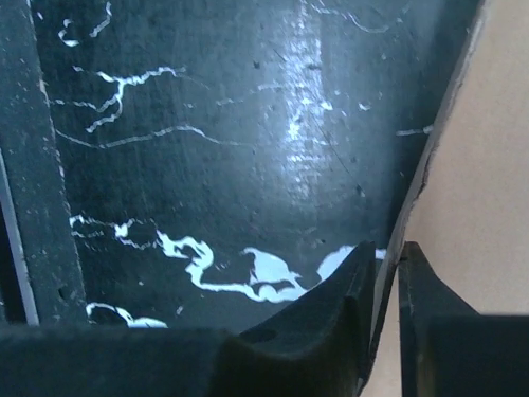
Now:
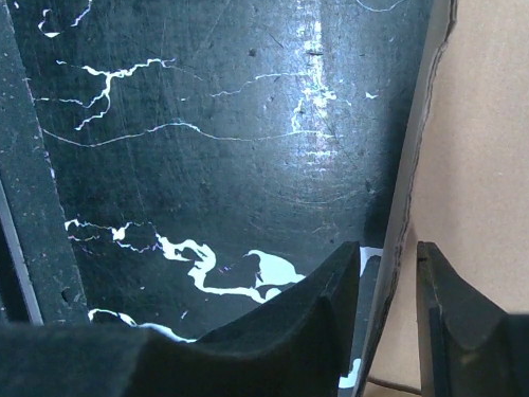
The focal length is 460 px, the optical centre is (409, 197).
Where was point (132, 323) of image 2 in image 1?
[129, 318]
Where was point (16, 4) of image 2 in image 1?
[40, 15]
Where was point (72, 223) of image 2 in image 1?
[77, 220]
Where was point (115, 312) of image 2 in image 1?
[113, 307]
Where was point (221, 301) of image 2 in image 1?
[217, 297]
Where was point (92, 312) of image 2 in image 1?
[90, 307]
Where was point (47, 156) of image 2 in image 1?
[57, 155]
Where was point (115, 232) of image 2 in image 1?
[118, 229]
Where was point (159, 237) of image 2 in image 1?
[160, 235]
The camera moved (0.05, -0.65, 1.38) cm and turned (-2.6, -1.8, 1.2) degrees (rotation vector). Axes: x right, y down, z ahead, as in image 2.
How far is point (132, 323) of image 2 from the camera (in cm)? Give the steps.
Same point in image 1: (129, 318)
Lens distortion: small
Without the rotation = (129, 318) rotated by (2.6, 1.8, -1.2) degrees = (154, 299)
Disparity in y = 299 - 323 = -24 px
Pixels from centre = 299 - 197 = 102 px
Depth = (focal length · move down - pixels from centre · move ahead) / disparity = (460 · (-0.65) - 102 · 1.38) / (-24) = (-299 - 140.76) / (-24) = -439.76 / (-24) = 18.3 cm
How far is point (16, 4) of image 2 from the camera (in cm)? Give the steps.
Same point in image 1: (40, 15)
Lens distortion: too large to triangulate
Depth ≈ 14.6 cm
